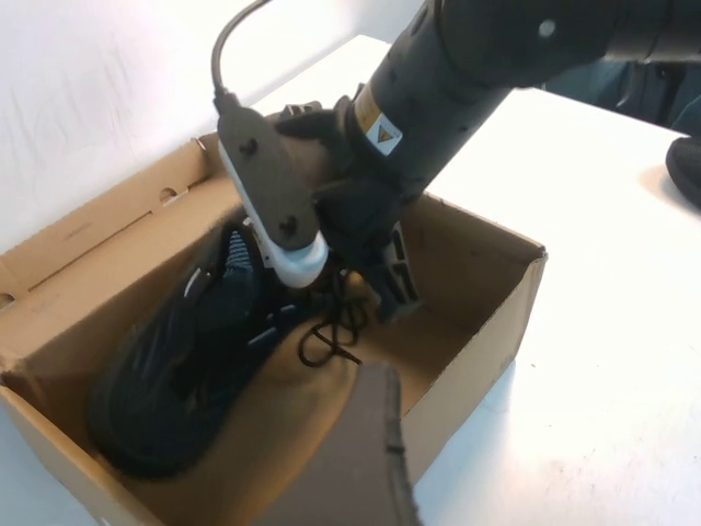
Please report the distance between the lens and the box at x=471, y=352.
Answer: About 43.8 cm.
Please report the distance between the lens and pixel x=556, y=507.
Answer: About 46.8 cm.
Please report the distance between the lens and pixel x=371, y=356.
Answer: About 56.7 cm.
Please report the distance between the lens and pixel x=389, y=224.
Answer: About 36.0 cm.
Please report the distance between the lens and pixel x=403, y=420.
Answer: About 38.8 cm.
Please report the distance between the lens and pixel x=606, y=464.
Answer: About 49.0 cm.
